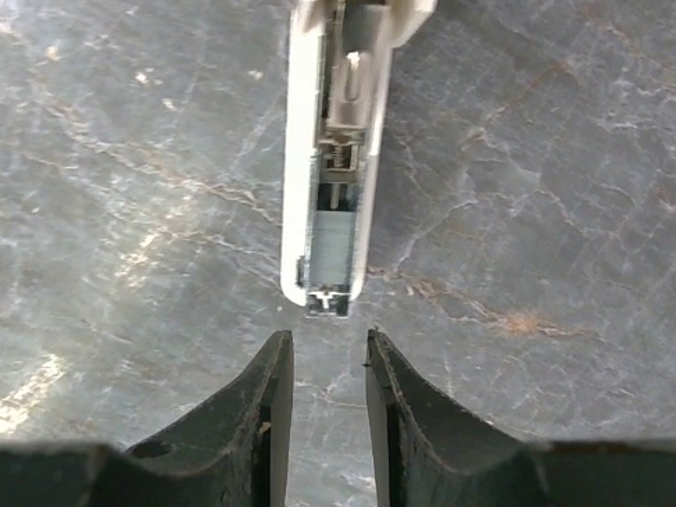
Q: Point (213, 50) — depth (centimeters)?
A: 16.7cm
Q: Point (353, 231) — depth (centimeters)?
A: 16.8cm
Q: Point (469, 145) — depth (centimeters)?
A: 18.9cm
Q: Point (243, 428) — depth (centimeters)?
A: 8.3cm
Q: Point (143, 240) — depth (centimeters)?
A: 19.1cm
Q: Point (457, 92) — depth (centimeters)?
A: 18.1cm
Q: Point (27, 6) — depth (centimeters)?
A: 15.6cm
